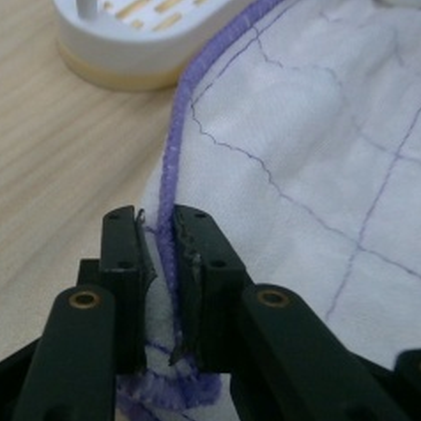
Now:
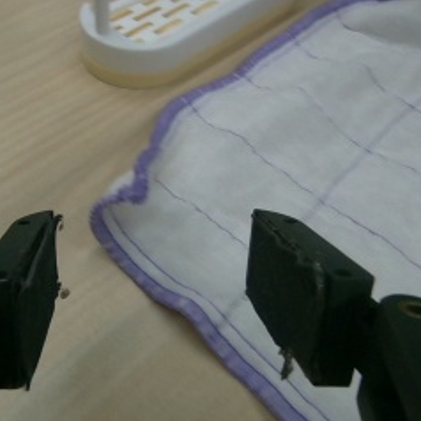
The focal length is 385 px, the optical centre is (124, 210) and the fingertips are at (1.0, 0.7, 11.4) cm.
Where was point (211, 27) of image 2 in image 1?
[218, 13]
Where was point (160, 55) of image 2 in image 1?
[161, 48]
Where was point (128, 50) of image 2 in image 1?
[121, 41]
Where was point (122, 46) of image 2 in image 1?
[114, 36]
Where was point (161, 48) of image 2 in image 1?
[162, 39]
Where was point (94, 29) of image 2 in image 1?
[76, 12]
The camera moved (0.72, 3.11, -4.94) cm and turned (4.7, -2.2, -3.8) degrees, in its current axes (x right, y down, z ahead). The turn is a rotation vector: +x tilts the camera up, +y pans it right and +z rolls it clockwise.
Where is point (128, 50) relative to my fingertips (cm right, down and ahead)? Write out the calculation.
In image 1: (121, 41)
Lens distortion: small
Corrected for the turn = (121, 41) rotated by (-4.7, 2.2, 3.8) degrees = (145, 78)
Shift in y = 78 - 50 = 28 px
Pixels from centre = 78 - 210 = -132 px
Depth = (focal length * move down - pixels from centre * move ahead) / shift = (385 * 3.11 - (-132) * (-4.94)) / 28 = (1197.35 - 652.08) / 28 = 545.27 / 28 = 19.5 cm
Right of the camera = (x - centre x) * depth / focal length = (128 - 124) * 19.5 / 385 = 0.2 cm
Down from the camera = (y - centre y) * depth / focal length = (50 - 210) * 19.5 / 385 = -8.1 cm
From the fingertips = (right, down, depth) - fingertips = (0.2, -8.1, 19.5) - (1.0, 0.7, 11.4) = (-0.8, -8.8, 8.1) cm
If I closed now, would that point be between the fingertips? no
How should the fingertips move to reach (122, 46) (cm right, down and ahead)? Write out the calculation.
In image 1: (114, 36)
Lens distortion: small
Corrected for the turn = (114, 36) rotated by (-4.7, 2.2, 3.8) degrees = (139, 73)
Shift in y = 73 - 46 = 27 px
Pixels from centre = 73 - 210 = -137 px
Depth = (focal length * move down - pixels from centre * move ahead) / shift = (385 * 3.11 - (-137) * (-4.94)) / 27 = (1197.35 - 676.78) / 27 = 520.57 / 27 = 19.3 cm
Right of the camera = (x - centre x) * depth / focal length = (122 - 124) * 19.3 / 385 = -0.1 cm
Down from the camera = (y - centre y) * depth / focal length = (46 - 210) * 19.3 / 385 = -8.2 cm
From the fingertips = (right, down, depth) - fingertips = (-0.1, -8.2, 19.3) - (1.0, 0.7, 11.4) = (-1.1, -8.9, 7.9) cm
If I closed now, would that point be between the fingertips? no
